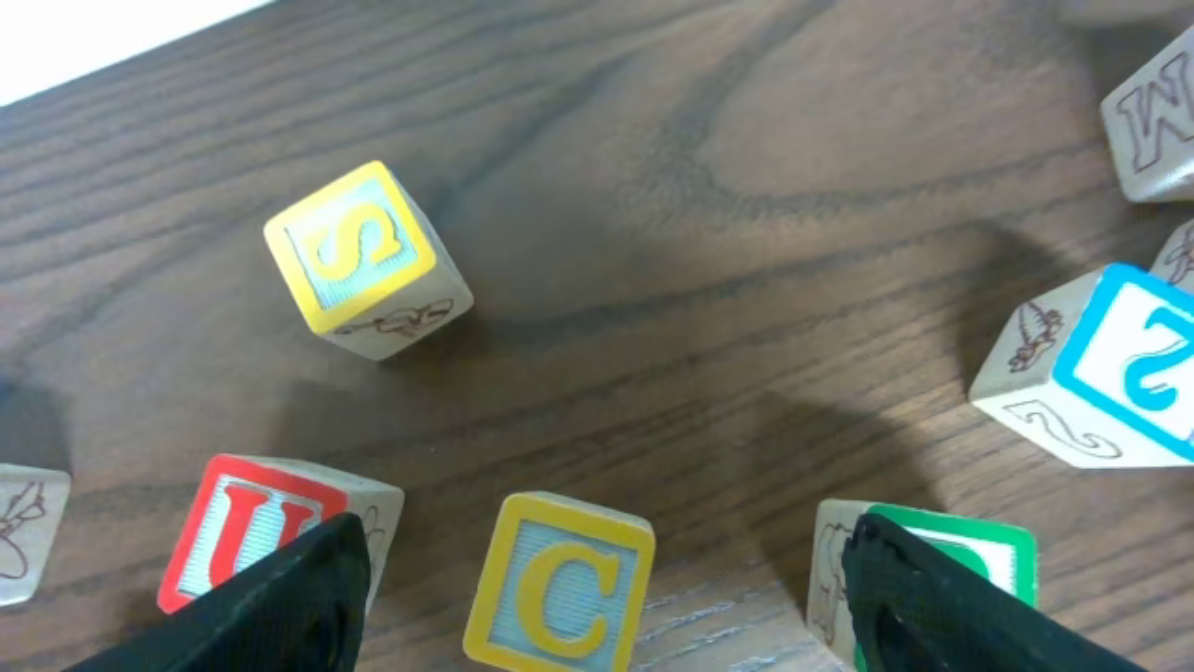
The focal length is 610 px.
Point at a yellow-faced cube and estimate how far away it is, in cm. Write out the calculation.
Position in the image: (562, 590)
Edge pixels: (483, 570), (640, 609)
Apparent size = √((640 - 483)² + (609 - 570)²) = 162 px
True size ≈ 2.9 cm
Distance = focal length × true size / apparent size = 610 × 2.9 / 162 = 10.9 cm
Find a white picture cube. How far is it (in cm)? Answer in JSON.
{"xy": [1084, 381], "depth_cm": 11.3}
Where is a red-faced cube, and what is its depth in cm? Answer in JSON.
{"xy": [267, 497], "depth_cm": 11.6}
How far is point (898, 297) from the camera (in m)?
0.149
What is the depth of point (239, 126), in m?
0.173
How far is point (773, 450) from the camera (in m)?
0.142
